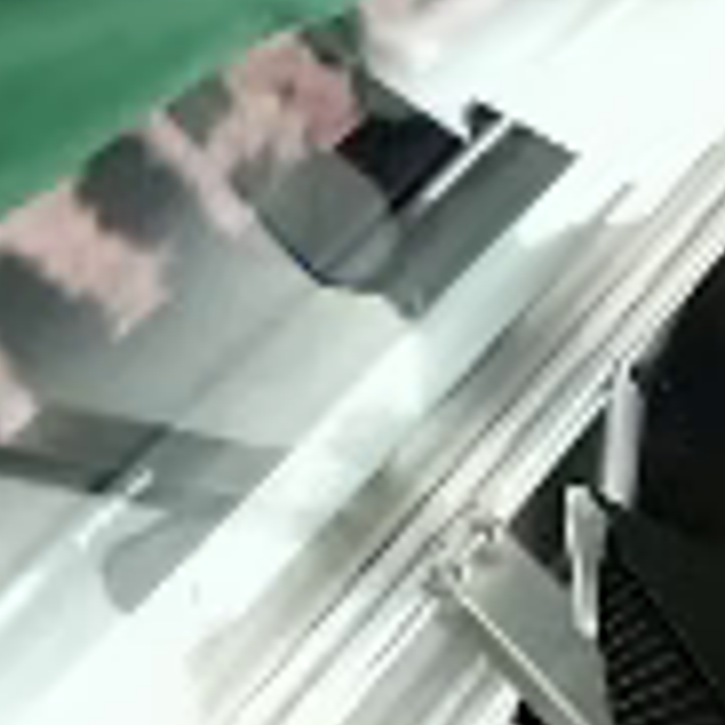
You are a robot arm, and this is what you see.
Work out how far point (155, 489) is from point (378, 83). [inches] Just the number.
4.9
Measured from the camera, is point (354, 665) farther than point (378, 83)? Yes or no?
yes
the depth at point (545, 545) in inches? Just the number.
29.0
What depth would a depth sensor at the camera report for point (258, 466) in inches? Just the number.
21.4
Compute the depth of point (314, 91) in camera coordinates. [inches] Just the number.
19.4
